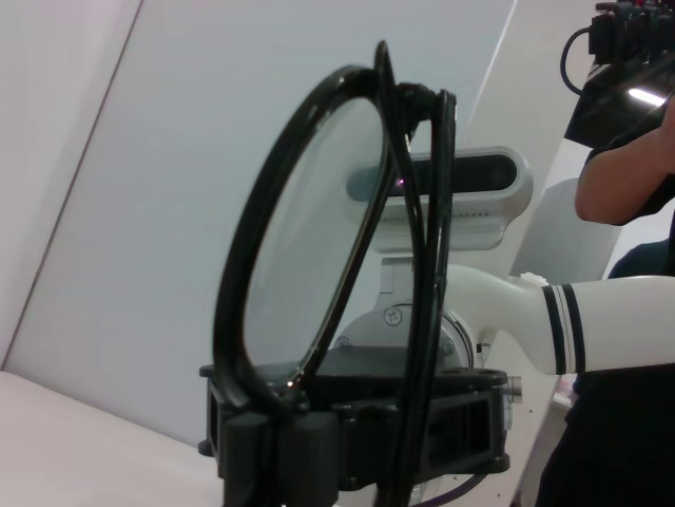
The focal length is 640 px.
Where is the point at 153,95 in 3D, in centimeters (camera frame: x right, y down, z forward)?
(-19.6, -17.8, 71.6)

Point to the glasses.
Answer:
(315, 232)

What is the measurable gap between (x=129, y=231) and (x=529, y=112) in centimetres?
127.1

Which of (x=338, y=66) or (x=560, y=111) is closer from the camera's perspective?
(x=338, y=66)

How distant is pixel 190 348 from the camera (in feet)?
2.347

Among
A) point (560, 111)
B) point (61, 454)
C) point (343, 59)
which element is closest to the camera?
point (61, 454)

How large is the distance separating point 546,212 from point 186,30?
196.1 centimetres

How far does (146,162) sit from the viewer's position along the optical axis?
2.347 ft

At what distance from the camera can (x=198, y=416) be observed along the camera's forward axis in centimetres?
71.6

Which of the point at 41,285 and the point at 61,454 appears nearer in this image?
the point at 61,454

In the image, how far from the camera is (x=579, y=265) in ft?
7.177

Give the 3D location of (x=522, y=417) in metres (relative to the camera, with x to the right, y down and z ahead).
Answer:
(0.528, 0.444, 1.781)

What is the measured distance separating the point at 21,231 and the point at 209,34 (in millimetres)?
290

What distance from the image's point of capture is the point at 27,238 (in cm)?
67.4

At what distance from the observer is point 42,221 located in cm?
69.0

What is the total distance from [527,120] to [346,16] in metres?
1.103

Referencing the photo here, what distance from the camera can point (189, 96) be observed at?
71.4cm

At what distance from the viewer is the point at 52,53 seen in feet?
1.954
